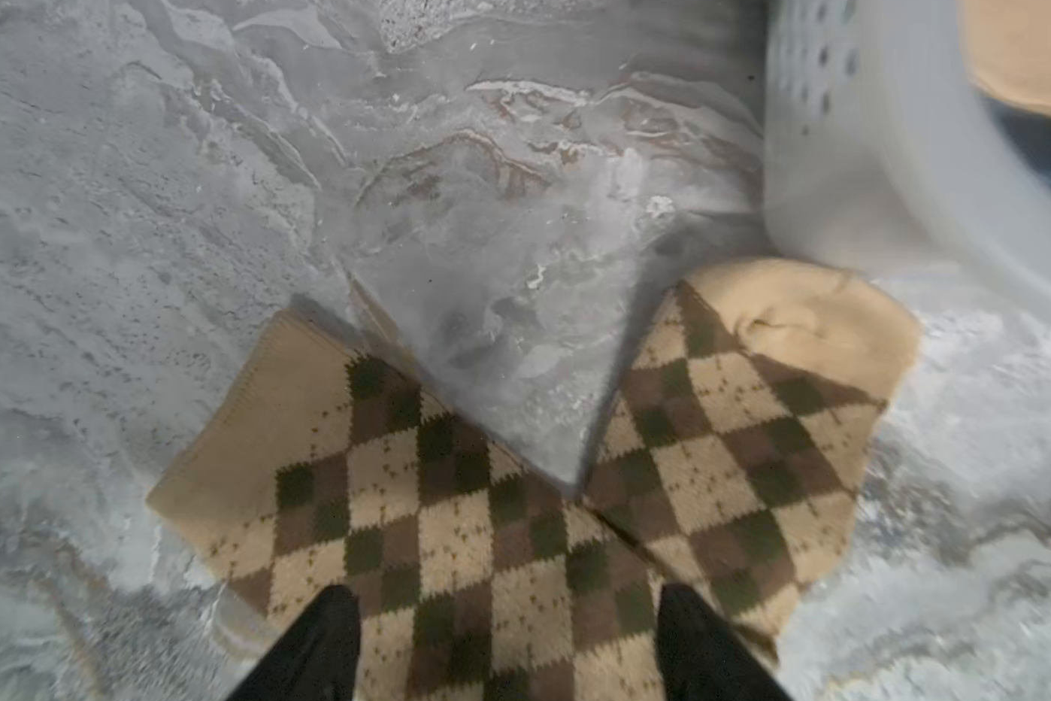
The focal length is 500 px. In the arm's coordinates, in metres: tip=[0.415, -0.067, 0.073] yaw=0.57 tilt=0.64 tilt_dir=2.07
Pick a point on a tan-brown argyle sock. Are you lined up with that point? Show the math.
Tan-brown argyle sock: pixel (503, 499)
Spot straight below the gripper: (503, 549)
Gap right in the image ≈ 0.000 m
Gap up in the image ≈ 0.013 m
Image right, in the arm's axes = (cos(yaw), sin(yaw)) = (cos(0.57), sin(0.57)) = (0.842, 0.540)
Image up, in the arm's axes = (-sin(yaw), cos(yaw)) = (-0.540, 0.842)
Move = gap right · image right + gap up · image up = 0.000 · (0.842, 0.540) + 0.013 · (-0.540, 0.842) = (-0.007, 0.011) m
New position = tip + move = (0.415, -0.067) + (-0.007, 0.011) = (0.408, -0.056) m
Distance to move = √((-0.007)² + 0.011²) = 0.013 m
Lined up (within 0.02 m)? 0.013 < 0.02, so yes
